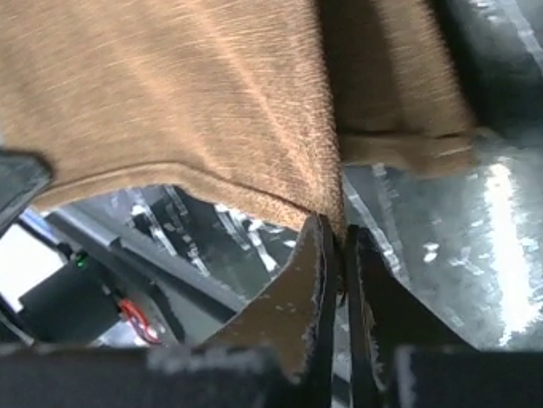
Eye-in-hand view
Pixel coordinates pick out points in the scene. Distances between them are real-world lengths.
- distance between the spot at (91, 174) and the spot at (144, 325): 24.7 centimetres
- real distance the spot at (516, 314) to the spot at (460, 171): 5.0 centimetres
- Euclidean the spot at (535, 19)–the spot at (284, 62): 6.5 centimetres
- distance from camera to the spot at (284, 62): 15.3 centimetres
